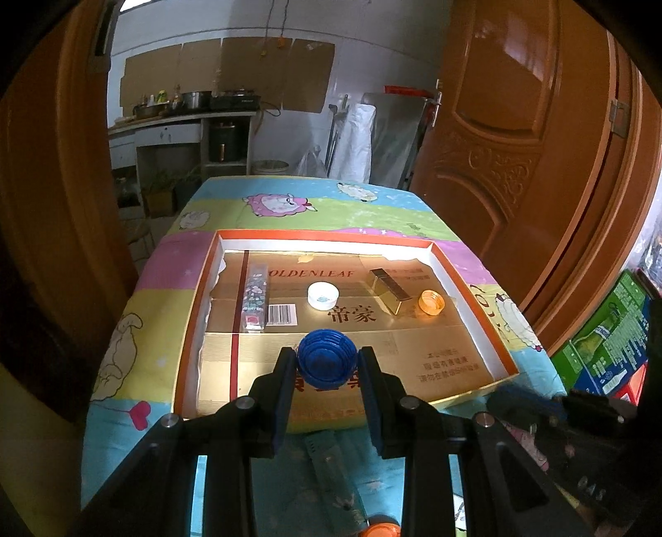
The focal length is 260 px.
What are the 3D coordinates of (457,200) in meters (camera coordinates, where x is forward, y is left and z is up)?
(0.809, -0.475, 0.326)

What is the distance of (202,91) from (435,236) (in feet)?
5.661

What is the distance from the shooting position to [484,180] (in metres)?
0.655

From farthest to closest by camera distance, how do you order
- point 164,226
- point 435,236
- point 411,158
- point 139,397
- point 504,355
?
point 164,226, point 411,158, point 435,236, point 504,355, point 139,397

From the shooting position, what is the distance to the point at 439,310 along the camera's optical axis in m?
0.268

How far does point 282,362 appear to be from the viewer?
0.348 ft

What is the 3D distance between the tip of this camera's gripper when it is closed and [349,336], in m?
0.103

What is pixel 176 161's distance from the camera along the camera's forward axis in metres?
1.434

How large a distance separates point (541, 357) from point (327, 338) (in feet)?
1.089

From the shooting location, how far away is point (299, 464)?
0.146 meters

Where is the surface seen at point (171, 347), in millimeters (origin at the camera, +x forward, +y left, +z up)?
(191, 139, -52)

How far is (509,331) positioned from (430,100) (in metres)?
1.074

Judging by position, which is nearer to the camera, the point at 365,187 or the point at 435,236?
the point at 435,236

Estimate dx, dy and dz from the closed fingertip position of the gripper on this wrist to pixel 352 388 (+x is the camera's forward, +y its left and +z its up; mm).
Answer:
(66, -20, -47)

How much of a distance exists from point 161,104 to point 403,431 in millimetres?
1943

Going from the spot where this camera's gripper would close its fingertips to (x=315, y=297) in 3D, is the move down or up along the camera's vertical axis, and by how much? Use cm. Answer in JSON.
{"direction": "up", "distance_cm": 2.7}

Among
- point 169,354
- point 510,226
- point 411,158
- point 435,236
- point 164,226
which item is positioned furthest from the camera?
point 164,226

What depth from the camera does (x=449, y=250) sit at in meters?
0.413

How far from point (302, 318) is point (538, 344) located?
336 millimetres

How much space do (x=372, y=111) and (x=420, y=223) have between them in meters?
1.100

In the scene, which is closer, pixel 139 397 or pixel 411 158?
pixel 139 397

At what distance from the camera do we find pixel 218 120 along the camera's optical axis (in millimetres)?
1277

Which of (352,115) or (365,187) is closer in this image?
(365,187)

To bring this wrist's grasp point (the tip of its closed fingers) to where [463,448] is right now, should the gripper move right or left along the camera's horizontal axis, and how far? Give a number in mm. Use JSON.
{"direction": "right", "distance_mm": 43}

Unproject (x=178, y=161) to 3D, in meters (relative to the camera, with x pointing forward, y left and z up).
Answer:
(1.442, 1.085, 0.925)

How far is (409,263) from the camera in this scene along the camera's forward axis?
0.344m

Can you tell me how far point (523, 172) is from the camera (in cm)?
48.8
